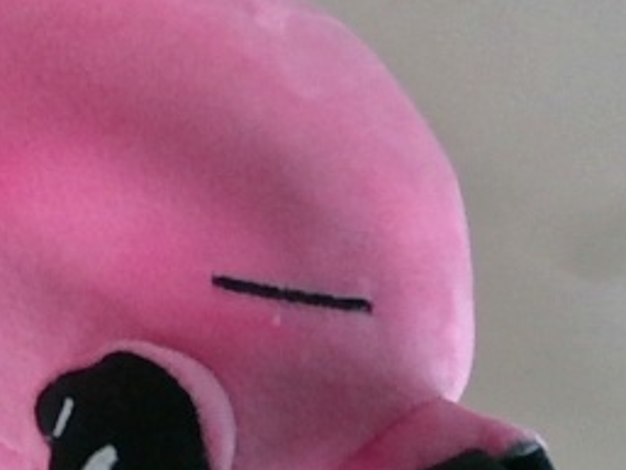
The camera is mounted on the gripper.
> How far apart, point to point, are the spot at pixel [361, 322] and the spot at pixel [427, 91]?
1. 0.428 m
2. 0.249 m
1
> Range to the spot at pixel [390, 325]?
1. 0.180 m
2. 0.085 m
1
> Quick one: depth of the spot at pixel [337, 288]?
1. 0.176 m
2. 0.293 m
1
> What is the true 3D distance from the spot at pixel [135, 325] to the spot at pixel [337, 288]?
1. 0.054 m
2. 0.038 m
3. 0.027 m
2
> closest to cam between the spot at pixel [517, 159] and the spot at pixel [135, 325]?
1. the spot at pixel [135, 325]
2. the spot at pixel [517, 159]
1
